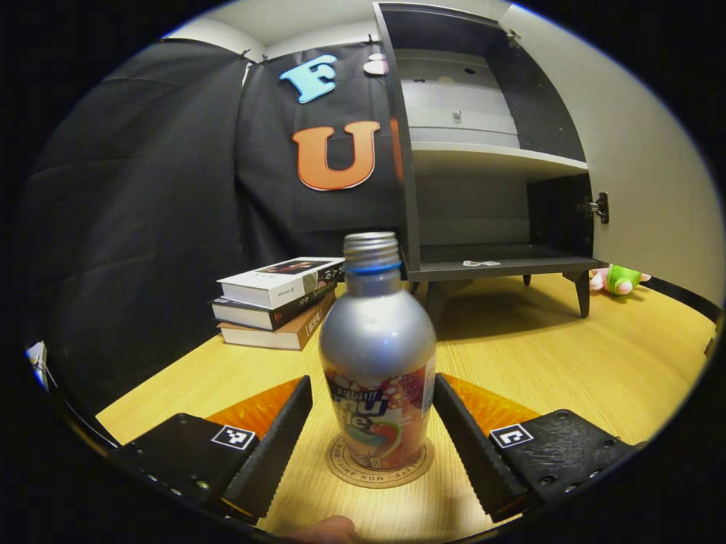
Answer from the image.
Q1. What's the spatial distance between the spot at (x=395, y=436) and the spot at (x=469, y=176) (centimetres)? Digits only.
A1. 53.4

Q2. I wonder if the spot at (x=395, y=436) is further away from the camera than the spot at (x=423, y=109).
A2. no

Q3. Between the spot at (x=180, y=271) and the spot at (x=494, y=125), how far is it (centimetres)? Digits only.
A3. 101.6

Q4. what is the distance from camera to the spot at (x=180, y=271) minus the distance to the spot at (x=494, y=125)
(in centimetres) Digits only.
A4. 9.6

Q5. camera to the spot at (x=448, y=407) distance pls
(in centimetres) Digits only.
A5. 10.9

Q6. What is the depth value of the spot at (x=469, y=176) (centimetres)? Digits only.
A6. 45.4

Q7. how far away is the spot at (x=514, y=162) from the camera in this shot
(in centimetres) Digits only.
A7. 30.6

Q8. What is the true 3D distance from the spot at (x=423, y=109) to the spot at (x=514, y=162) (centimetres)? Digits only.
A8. 35.7

